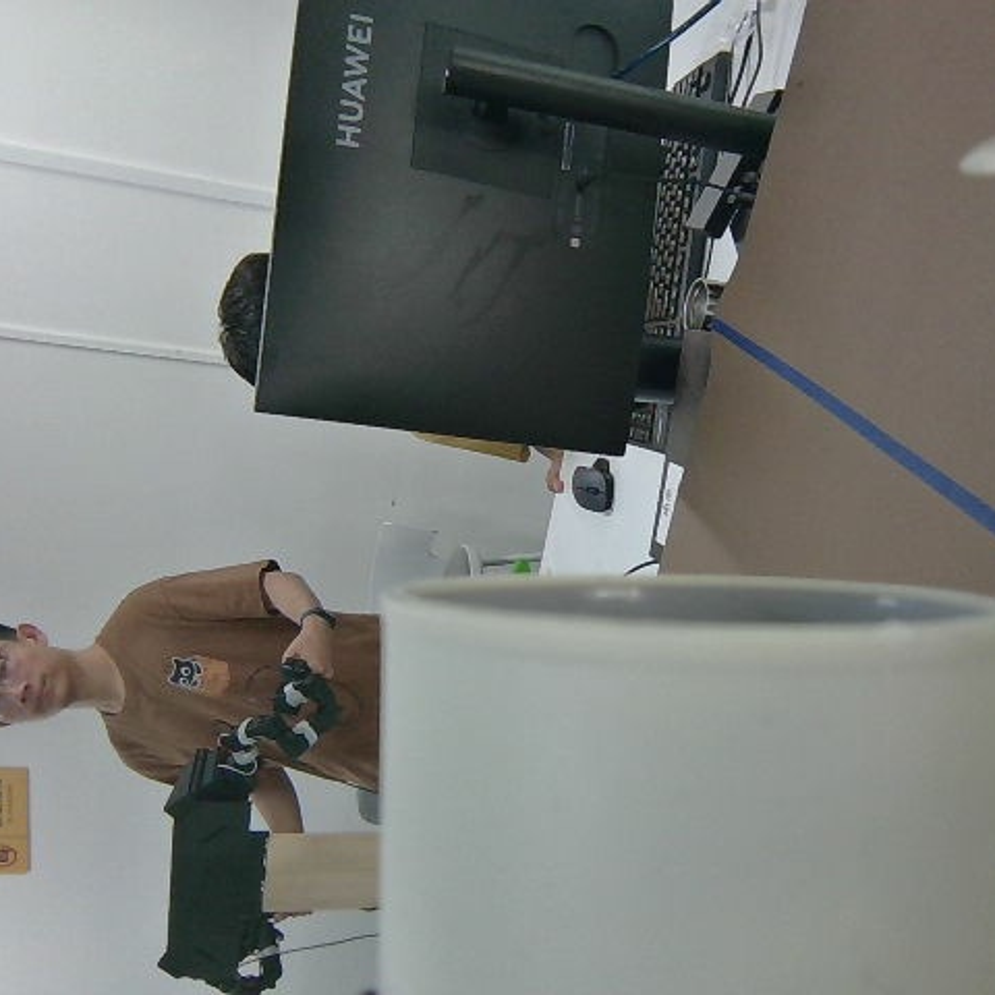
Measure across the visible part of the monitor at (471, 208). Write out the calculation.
Real span ≈ 31.4 cm
Edges: (279, 186), (652, 229)
Span in pixels = √((652 − 279)² + (229 − 186)²) = 375 px
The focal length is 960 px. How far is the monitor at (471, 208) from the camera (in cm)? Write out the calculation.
Distance = focal length × real span ÷ span in pixels = 960 × 31.4 ÷ 375 = 80.4 cm
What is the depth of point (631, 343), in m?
0.849
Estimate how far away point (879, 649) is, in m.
0.142
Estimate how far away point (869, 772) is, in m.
0.139
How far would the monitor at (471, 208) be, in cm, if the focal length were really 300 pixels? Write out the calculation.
Distance = focal length × real span ÷ span in pixels = 300 × 31.4 ÷ 375 = 25.1 cm
